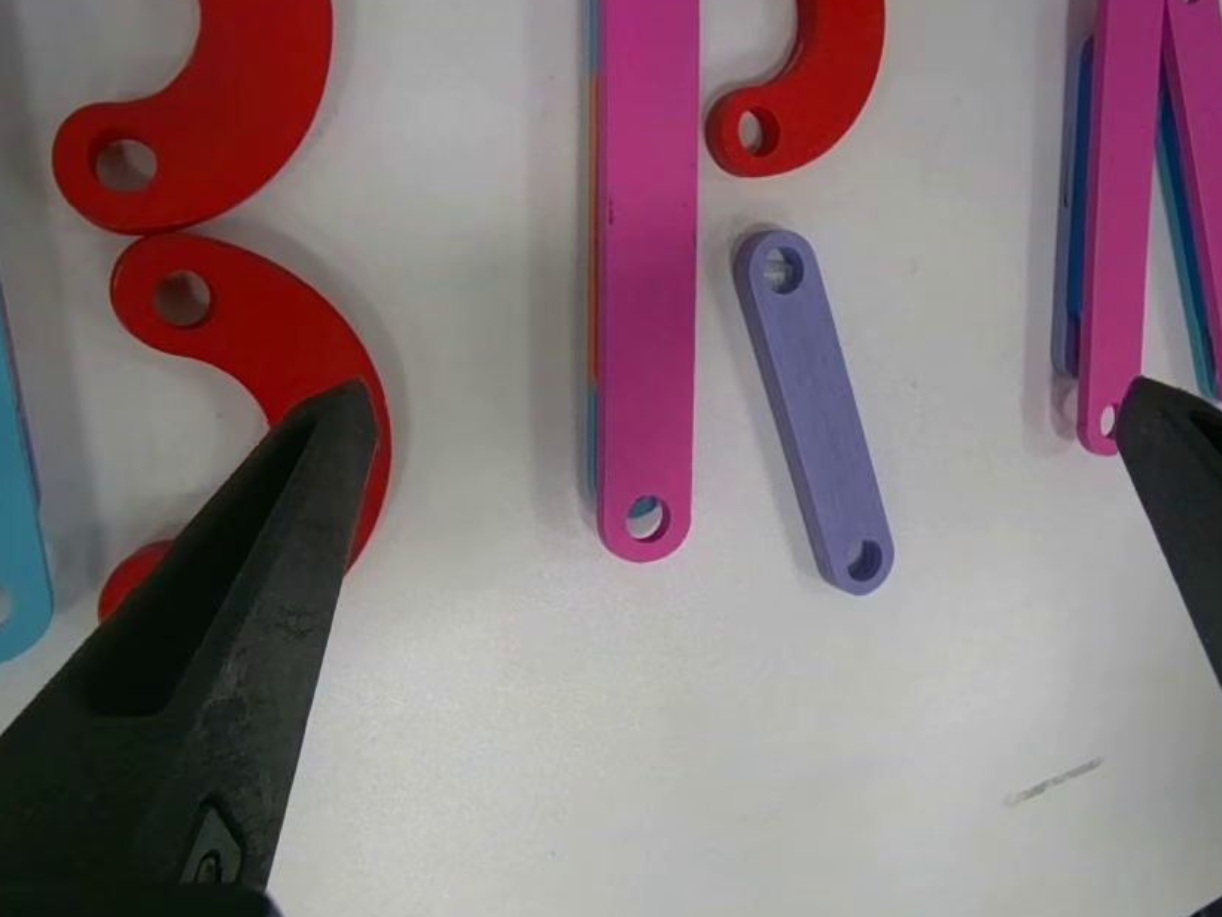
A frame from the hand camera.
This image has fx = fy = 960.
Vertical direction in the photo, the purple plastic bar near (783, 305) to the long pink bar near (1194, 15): up.
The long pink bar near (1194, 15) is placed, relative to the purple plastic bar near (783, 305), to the right in this shot.
